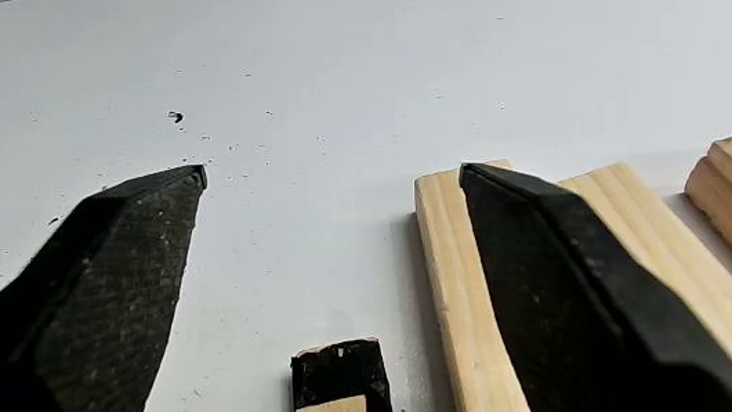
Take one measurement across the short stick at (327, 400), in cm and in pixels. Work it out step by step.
Actual size ≈ 2.5 cm
Endpoints: (293, 403), (388, 395)
Size in pixels = √((388 - 293)² + (403 - 395)²) = 95 px
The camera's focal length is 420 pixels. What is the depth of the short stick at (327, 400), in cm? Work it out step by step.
Depth = focal length · actual size / size in pixels = 420 · 2.5 / 95 = 11.1 cm
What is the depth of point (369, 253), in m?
0.158
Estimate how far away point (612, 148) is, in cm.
18.4
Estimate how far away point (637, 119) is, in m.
0.197
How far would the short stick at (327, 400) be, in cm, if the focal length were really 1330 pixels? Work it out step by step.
Depth = focal length · actual size / size in pixels = 1330 · 2.5 / 95 = 35.0 cm
